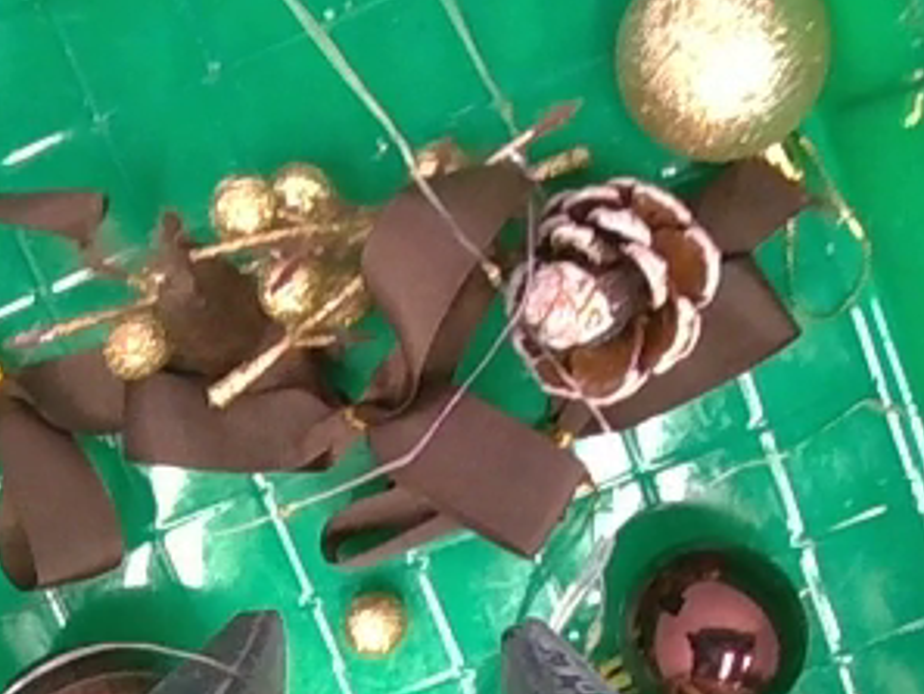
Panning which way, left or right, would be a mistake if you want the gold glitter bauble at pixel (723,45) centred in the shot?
left

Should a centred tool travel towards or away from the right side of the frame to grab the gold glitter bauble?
towards

